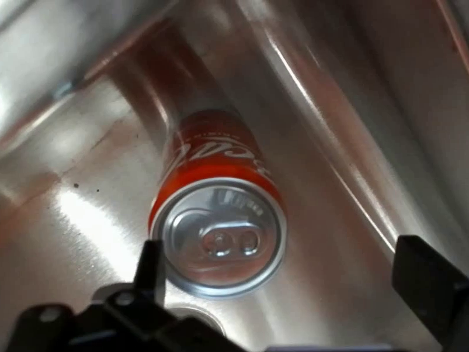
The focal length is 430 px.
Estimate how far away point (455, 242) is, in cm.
24.8
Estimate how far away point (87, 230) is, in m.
0.274
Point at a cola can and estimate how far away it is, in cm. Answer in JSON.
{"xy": [216, 218], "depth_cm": 16.2}
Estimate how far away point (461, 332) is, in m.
0.093
